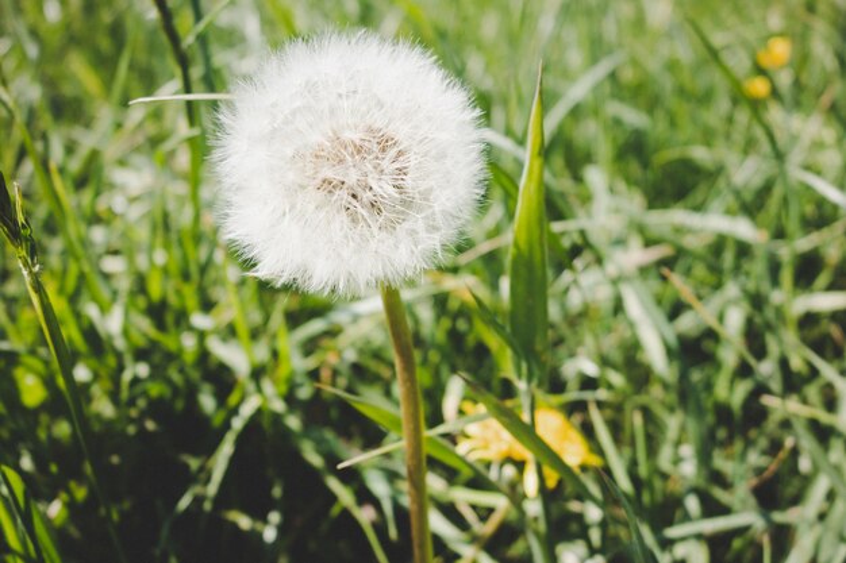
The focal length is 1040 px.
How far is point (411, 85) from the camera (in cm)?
19.3
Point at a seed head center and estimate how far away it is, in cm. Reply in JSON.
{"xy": [362, 177], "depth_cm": 18.3}
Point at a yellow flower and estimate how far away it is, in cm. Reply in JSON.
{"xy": [511, 448], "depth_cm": 23.2}
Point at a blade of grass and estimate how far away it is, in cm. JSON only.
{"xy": [530, 253], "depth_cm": 19.5}
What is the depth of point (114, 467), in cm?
25.7
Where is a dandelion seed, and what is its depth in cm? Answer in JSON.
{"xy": [347, 165], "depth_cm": 18.4}
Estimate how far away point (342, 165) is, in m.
0.185
